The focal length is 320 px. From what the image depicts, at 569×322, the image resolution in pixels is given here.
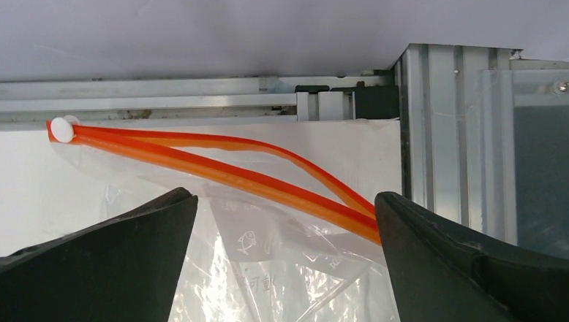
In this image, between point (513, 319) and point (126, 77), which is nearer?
point (513, 319)

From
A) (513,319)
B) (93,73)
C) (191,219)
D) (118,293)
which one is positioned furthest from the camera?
(93,73)

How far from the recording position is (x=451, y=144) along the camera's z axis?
26.1cm

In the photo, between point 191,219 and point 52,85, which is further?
point 52,85

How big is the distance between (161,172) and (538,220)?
31.6cm

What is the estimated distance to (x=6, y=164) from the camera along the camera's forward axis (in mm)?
250

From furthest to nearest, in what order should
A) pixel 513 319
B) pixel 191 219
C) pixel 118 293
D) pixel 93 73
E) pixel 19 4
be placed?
pixel 93 73 > pixel 19 4 > pixel 191 219 > pixel 118 293 > pixel 513 319

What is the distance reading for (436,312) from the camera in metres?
0.089

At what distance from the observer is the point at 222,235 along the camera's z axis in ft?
0.836

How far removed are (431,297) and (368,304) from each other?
185mm

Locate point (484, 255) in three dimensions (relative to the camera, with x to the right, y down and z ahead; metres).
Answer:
(0.046, 0.022, 0.072)

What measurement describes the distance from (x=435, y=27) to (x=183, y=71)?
0.199m

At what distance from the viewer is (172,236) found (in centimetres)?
12.4

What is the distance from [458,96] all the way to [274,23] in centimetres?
16.7

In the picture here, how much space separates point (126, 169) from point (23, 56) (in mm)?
105

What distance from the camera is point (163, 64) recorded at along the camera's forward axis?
249 millimetres

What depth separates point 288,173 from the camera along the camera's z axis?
0.254 meters

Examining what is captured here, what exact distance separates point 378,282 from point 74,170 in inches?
10.32

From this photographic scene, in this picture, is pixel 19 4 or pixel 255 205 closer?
pixel 19 4

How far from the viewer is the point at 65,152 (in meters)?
0.251

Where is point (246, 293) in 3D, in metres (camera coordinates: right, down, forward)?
(-0.031, 0.107, 0.255)

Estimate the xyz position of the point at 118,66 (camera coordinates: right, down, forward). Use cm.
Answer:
(-13.1, -7.4, 24.8)

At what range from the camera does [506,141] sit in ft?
0.858
